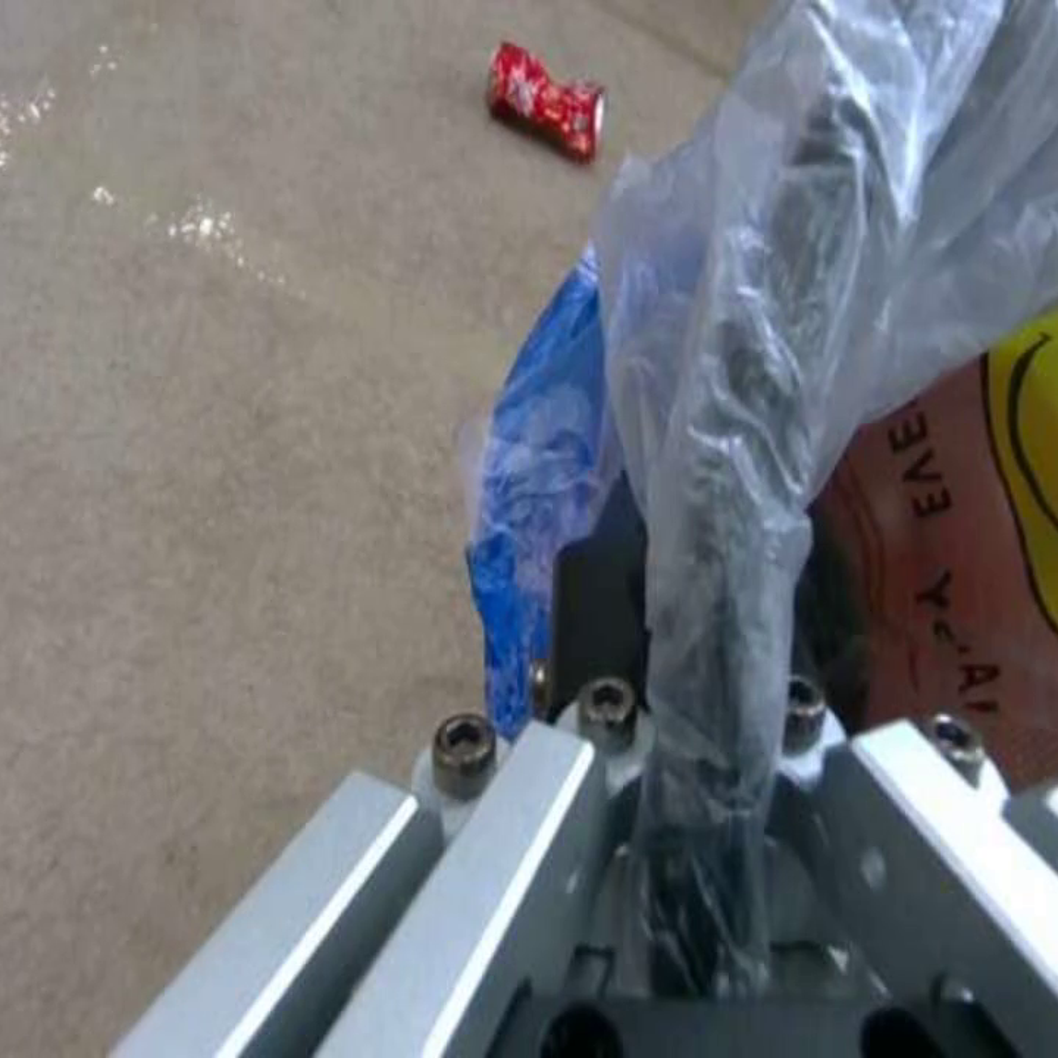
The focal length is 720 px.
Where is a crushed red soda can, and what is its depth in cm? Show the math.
Location: (526, 97)
Edge pixels: (489, 75), (599, 127)
Size in the image = √((599 − 489)² + (127 − 75)²) = 122 px
True size ≈ 11.9 cm
Depth = focal length × true size ÷ size in the image = 720 × 11.9 ÷ 122 = 70.2 cm
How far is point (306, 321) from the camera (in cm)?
53.8
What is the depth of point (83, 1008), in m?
0.31
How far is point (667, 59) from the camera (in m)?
0.99
